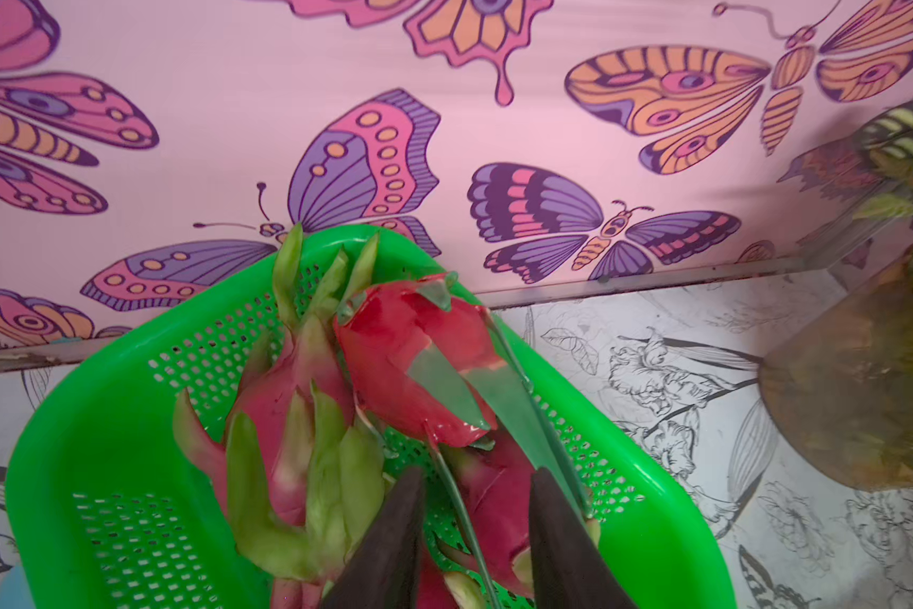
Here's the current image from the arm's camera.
Along the tool axis, the green basket at <125, 541> sits beyond the tool tip by 5.7cm.
The lateral shift required before the jaws line up with the green basket at <125, 541> is 20.1cm to the left.
For the jaws to point directly at the green basket at <125, 541>, the camera frame direction is down.
